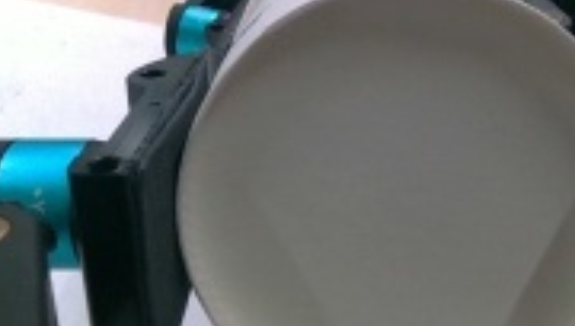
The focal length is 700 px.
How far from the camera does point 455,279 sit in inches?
3.37

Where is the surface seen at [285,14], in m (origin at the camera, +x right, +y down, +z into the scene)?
(0.000, -0.017, 0.078)

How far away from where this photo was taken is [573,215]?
0.271 feet

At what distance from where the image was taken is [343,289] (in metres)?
0.087

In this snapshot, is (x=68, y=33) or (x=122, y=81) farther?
(x=68, y=33)

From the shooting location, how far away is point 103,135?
36.6cm

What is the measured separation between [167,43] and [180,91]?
0.298 feet

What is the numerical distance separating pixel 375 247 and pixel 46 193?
39mm

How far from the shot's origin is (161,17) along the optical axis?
1.714 ft

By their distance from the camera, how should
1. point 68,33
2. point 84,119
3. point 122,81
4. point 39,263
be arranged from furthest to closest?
point 68,33 > point 122,81 > point 84,119 > point 39,263

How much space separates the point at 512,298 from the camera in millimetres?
86

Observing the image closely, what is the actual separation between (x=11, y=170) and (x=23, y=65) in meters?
0.356

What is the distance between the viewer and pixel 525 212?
8.3 cm

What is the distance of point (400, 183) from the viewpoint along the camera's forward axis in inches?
3.25

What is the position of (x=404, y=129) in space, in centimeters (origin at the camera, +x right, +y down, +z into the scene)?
(1.4, -0.4, 8.1)

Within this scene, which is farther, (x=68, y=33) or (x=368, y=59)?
(x=68, y=33)

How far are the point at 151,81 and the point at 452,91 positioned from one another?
4.4 cm

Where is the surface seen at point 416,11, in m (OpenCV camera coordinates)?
(0.015, -0.017, 0.077)

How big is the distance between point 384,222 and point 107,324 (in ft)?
0.112

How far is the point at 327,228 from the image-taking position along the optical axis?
84 millimetres

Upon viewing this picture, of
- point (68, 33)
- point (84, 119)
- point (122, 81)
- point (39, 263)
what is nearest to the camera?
point (39, 263)

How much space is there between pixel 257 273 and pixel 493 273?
0.095 ft

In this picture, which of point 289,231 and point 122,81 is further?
point 122,81
